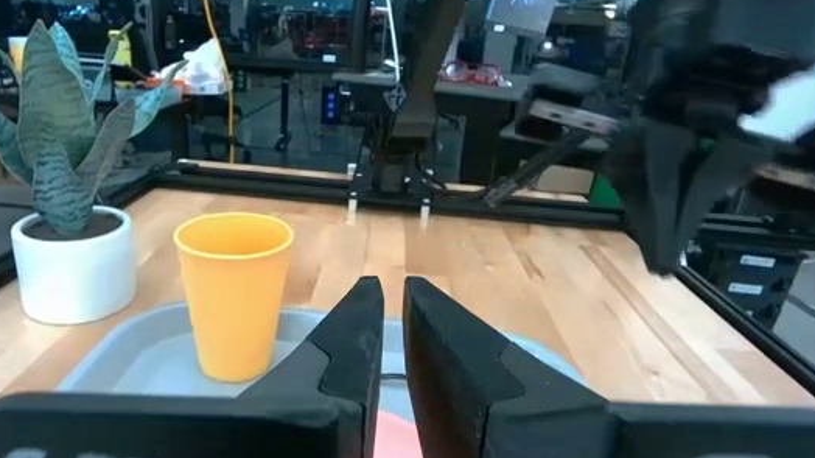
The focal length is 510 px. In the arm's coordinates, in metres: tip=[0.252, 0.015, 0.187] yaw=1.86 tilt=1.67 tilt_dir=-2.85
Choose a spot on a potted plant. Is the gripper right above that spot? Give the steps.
Potted plant: at (69, 192)
Going straight down, the gripper lands: below the image
Offset right in the image ≈ -0.235 m
Offset up in the image ≈ 0.305 m
Image right, in the arm's axes = (cos(yaw), sin(yaw)) = (cos(1.86), sin(1.86)) = (-0.285, 0.958)
Image up, in the arm's axes = (-sin(yaw), cos(yaw)) = (-0.958, -0.285)
Move = offset right × image right + offset up × image up = -0.235 × (-0.285, 0.958) + 0.305 × (-0.958, -0.285) = (-0.225, -0.312) m
Goal = tip + move = (0.252, 0.015) + (-0.225, -0.312) = (0.027, -0.297) m
Distance to move = √((-0.225)² + (-0.312)²) = 0.385 m
Lined up (within 0.02 m)? 0.385 ≥ 0.02, so no
